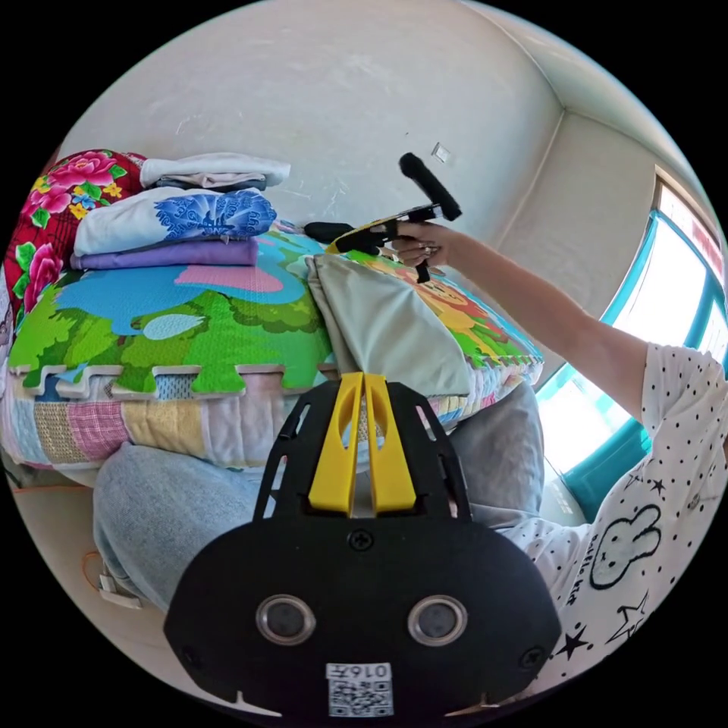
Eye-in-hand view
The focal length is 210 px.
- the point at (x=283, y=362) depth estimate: 237 millimeters.
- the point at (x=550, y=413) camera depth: 1653 millimeters.
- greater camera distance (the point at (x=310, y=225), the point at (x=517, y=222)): The point at (x=517, y=222).
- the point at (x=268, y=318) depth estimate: 279 millimeters.
